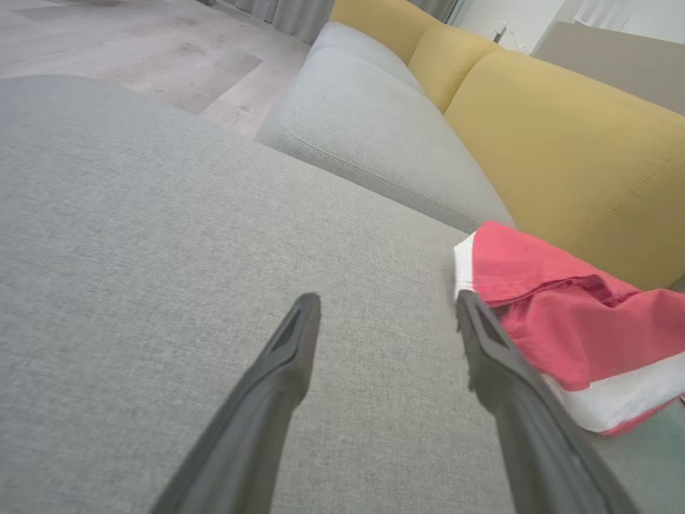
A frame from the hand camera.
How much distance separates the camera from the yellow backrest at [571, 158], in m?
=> The yellow backrest at [571, 158] sits about 0.710 metres away.
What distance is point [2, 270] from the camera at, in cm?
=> Depth: 18.5 centimetres.
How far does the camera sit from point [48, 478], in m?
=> The depth is 0.134 metres.
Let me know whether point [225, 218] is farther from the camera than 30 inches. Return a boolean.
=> false
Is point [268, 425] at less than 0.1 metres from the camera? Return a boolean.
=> true
